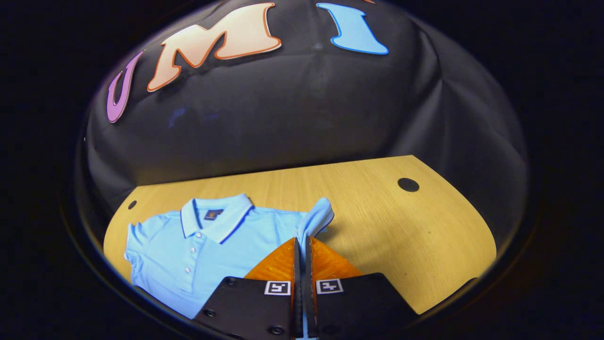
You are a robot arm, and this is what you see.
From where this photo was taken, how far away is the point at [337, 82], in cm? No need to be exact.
28 cm.
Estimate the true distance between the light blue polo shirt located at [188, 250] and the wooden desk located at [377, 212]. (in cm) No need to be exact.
35 cm.
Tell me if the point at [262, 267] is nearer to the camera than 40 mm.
Nope.
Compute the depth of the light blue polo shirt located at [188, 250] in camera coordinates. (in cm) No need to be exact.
17 cm.
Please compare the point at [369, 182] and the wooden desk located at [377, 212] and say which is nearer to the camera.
The wooden desk located at [377, 212].
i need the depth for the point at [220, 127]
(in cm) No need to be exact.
30 cm.
